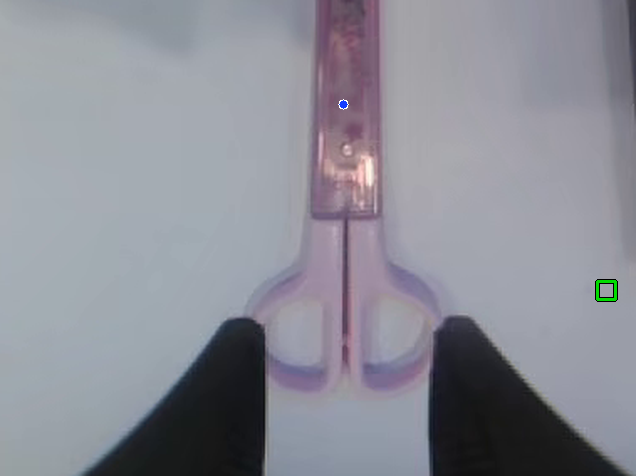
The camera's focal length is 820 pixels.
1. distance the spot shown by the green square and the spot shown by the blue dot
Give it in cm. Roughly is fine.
roughly 9 cm
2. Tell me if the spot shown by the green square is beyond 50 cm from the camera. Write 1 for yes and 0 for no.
0
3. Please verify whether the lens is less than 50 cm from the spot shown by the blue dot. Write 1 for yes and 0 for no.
1
